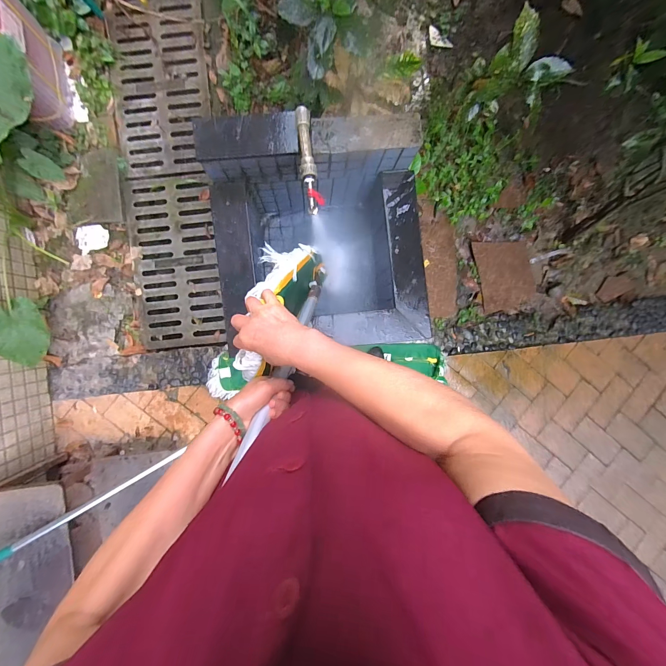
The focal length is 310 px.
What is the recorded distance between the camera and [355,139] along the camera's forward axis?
847 mm

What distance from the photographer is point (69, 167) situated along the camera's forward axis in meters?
1.16

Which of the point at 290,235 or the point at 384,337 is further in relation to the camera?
the point at 290,235

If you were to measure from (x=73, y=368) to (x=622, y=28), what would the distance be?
2420mm

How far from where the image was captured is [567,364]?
137.5 cm

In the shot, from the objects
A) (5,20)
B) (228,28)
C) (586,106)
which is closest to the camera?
(5,20)

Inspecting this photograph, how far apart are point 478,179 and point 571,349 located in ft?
2.75

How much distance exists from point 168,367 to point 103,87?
1.10m

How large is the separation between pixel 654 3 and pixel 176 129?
5.720 ft

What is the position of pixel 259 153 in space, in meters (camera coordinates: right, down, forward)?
(-0.189, -0.462, 0.812)

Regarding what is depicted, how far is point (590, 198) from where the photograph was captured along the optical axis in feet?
4.58

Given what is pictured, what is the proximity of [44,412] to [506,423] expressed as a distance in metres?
1.84

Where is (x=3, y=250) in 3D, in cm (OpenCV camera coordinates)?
(-111.4, -27.8, 106.3)

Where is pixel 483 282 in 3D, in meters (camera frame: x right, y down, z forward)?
(0.647, -0.220, 1.358)

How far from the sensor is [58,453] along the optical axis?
120.4cm

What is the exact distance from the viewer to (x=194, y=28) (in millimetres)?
1215

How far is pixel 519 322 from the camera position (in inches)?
53.64

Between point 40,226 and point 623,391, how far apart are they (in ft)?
8.08

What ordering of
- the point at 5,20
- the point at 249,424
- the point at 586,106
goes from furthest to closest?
1. the point at 586,106
2. the point at 5,20
3. the point at 249,424

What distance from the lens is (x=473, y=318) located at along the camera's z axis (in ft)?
4.45

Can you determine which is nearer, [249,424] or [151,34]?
[249,424]

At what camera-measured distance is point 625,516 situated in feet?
4.39
